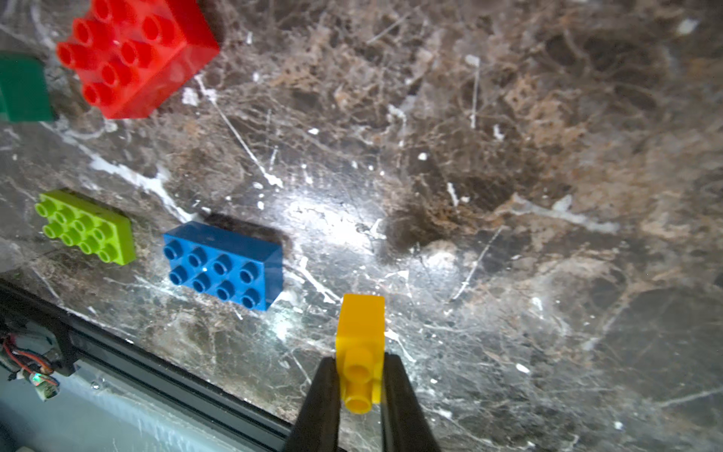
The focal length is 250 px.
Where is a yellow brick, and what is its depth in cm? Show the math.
Position in the image: (360, 324)
Opposite edges: (335, 353), (384, 355)
Span in pixels = sqrt((384 - 335)^2 + (355 - 353)^2) = 49 px
True span: about 1.5 cm
Depth = focal length * true span / span in pixels = 250 * 1.5 / 49 = 7.7 cm
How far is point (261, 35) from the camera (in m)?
0.11
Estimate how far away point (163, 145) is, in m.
0.14
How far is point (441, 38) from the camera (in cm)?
9.5
